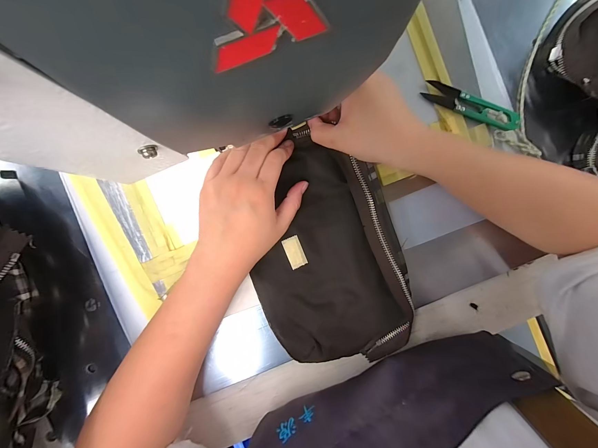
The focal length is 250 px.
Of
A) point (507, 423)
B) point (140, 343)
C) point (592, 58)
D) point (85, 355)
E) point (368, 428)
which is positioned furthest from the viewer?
point (85, 355)

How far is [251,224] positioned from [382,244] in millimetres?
136

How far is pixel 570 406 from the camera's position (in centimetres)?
17.4

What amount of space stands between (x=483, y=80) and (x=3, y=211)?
0.540 m

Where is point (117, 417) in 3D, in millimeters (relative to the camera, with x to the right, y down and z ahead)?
(-153, 163, 215)

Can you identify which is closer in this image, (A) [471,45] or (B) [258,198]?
(B) [258,198]

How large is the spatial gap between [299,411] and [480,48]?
0.420 m

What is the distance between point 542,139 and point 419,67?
19.1 centimetres

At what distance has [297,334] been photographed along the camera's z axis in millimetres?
271

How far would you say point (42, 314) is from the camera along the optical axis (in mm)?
282

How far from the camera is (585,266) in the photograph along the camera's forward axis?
218 mm

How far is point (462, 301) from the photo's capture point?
298 mm

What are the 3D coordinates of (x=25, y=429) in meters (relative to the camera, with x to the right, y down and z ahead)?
(-0.288, 0.217, 0.268)

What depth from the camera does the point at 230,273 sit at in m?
0.228

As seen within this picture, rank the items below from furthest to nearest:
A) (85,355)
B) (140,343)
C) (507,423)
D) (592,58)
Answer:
(85,355)
(592,58)
(140,343)
(507,423)

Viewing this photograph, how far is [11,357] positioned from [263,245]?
0.243m

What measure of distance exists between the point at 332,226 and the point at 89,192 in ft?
0.849

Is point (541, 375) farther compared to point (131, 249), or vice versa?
point (131, 249)

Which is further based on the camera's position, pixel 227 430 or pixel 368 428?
pixel 227 430

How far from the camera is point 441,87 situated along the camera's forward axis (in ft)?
0.900

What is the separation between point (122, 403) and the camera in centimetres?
21.7

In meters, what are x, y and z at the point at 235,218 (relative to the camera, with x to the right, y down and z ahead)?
(-0.056, -0.005, 0.223)

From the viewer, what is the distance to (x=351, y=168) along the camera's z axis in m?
0.258
